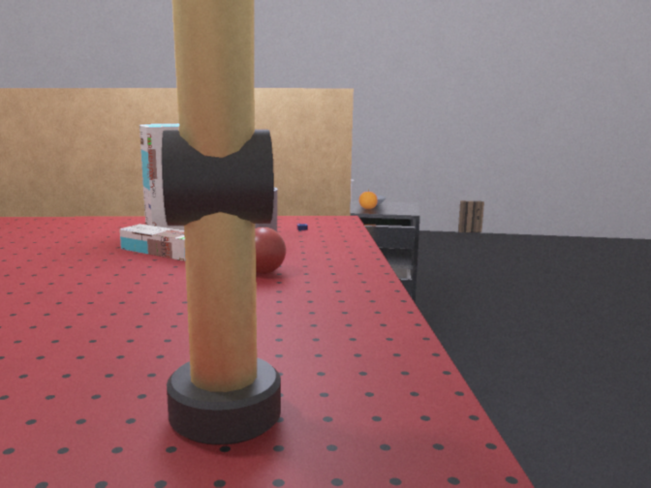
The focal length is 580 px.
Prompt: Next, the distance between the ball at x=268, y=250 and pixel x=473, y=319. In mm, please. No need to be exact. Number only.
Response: 1825

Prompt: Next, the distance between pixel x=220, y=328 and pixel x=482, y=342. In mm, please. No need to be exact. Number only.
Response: 1957

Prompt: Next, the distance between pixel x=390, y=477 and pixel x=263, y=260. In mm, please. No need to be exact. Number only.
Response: 448

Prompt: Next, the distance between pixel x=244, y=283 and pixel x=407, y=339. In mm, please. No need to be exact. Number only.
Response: 258

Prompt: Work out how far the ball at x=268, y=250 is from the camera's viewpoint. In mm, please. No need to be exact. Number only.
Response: 800

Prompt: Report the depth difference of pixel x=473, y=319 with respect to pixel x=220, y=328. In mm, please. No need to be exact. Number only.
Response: 2045

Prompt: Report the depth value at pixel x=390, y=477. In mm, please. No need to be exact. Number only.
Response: 394

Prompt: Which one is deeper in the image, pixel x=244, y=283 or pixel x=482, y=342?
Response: pixel x=482, y=342

